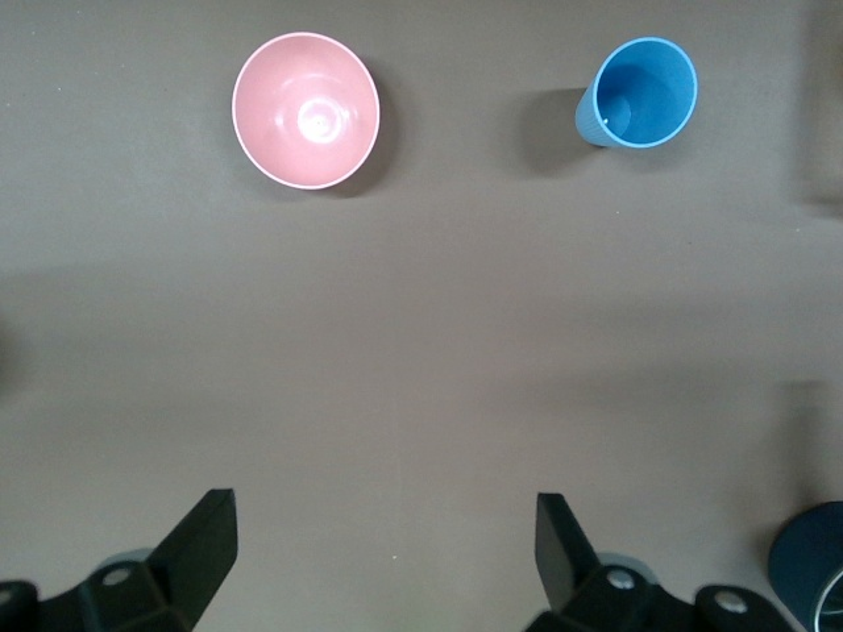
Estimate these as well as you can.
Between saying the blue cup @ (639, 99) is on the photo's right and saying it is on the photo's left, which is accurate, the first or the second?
the first

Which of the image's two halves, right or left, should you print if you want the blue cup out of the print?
left

